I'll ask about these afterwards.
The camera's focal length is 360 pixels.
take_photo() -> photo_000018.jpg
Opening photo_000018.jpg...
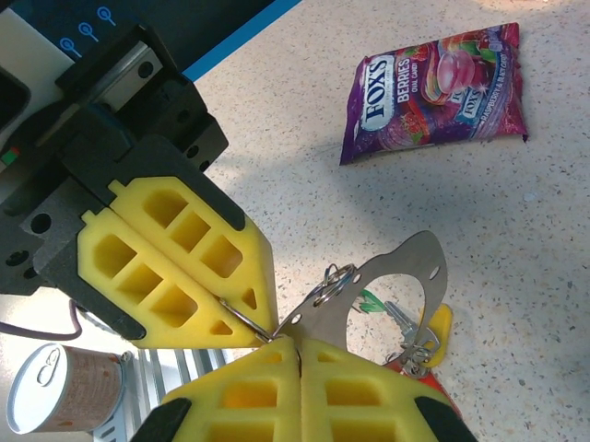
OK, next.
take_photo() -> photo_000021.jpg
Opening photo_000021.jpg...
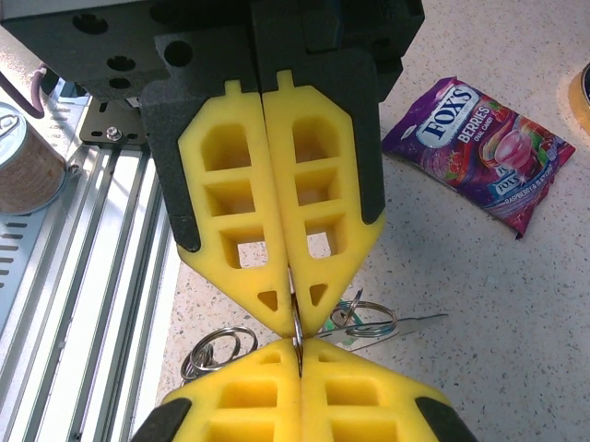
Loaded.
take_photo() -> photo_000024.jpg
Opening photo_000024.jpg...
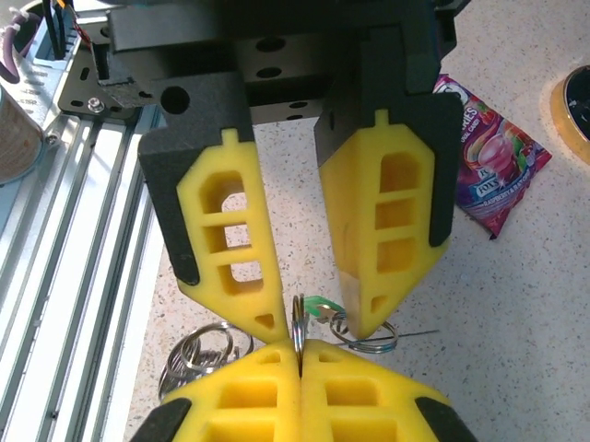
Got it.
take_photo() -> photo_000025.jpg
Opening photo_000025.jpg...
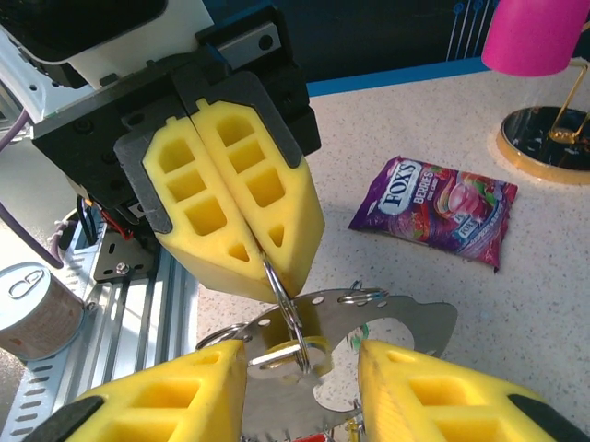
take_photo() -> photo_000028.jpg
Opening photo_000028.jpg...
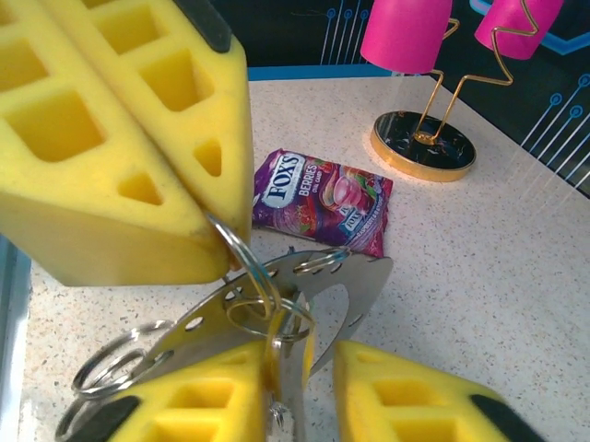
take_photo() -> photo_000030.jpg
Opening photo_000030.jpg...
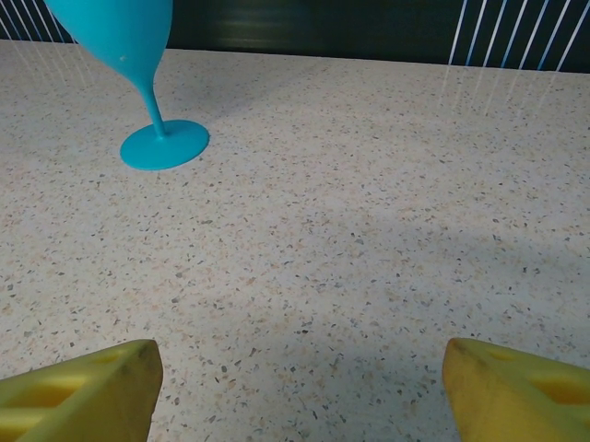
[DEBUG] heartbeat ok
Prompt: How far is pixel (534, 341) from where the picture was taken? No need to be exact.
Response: 17 centimetres

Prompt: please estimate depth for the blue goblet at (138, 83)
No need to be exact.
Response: 26 centimetres

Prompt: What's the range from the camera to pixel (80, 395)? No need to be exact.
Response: 7 centimetres

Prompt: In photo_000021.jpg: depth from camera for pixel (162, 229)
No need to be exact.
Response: 33 centimetres

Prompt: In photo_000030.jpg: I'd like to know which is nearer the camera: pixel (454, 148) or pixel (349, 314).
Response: pixel (349, 314)

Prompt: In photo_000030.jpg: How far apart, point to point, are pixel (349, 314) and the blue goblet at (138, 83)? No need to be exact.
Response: 22 centimetres

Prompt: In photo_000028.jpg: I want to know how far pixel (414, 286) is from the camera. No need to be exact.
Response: 36 centimetres

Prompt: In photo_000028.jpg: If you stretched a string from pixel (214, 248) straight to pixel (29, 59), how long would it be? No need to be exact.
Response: 4 centimetres

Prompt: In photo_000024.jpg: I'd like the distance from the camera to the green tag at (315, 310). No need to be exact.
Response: 31 centimetres

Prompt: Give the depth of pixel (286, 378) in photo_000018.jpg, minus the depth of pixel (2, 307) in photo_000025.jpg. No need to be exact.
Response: -25 centimetres

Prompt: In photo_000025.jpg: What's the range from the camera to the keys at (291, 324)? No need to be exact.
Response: 11 centimetres

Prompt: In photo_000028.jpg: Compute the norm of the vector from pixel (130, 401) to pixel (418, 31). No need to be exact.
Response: 39 centimetres

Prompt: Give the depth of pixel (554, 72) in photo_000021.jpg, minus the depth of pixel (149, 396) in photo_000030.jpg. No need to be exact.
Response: 36 centimetres

